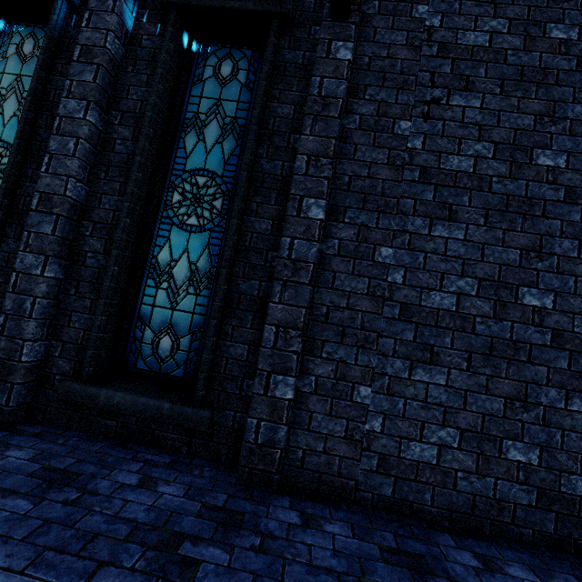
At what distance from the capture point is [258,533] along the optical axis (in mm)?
2289

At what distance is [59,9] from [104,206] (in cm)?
286

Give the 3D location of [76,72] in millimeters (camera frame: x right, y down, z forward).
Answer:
(-2645, -2701, 3594)

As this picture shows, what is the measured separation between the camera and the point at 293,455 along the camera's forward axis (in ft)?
9.84

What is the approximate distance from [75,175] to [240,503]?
13.1 ft

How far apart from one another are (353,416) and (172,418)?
6.34 ft

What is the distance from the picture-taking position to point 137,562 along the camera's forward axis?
1.86m

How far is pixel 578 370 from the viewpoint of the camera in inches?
115

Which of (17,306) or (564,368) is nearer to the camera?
(564,368)

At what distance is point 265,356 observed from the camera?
3.06 meters

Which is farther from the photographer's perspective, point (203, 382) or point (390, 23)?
point (390, 23)

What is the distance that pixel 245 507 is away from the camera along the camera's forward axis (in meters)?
2.56

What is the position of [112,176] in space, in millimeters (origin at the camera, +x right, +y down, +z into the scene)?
(-2274, -1452, 3703)

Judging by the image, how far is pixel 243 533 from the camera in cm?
226

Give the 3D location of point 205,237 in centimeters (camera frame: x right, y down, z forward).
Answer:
(-112, -69, 379)

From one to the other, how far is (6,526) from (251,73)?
520 cm

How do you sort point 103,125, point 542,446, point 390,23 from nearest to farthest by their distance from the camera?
1. point 542,446
2. point 390,23
3. point 103,125

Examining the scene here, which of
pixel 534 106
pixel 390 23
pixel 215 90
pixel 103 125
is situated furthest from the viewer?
pixel 215 90

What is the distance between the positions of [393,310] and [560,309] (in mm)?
1691

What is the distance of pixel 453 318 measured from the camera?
305 cm

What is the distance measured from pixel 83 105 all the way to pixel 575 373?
245 inches

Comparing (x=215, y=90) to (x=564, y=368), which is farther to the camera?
(x=215, y=90)

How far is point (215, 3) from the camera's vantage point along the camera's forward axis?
12.2 ft
